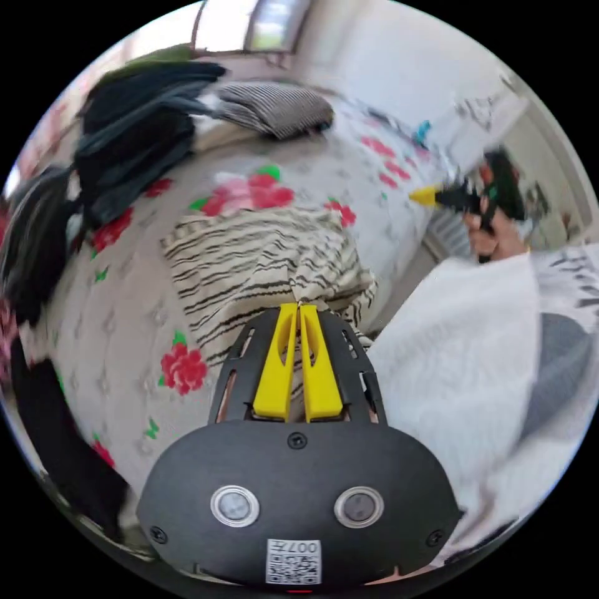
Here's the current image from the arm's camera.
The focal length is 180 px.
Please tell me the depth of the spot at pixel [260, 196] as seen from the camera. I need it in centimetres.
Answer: Maybe 34.1 centimetres.
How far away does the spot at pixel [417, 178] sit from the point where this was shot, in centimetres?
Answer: 56.6 centimetres.
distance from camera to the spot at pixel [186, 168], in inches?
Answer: Its depth is about 12.9 inches.
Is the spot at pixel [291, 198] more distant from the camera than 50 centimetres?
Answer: no
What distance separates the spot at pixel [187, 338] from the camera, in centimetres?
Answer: It's roughly 24.0 centimetres from the lens.
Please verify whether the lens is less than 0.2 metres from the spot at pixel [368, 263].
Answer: no
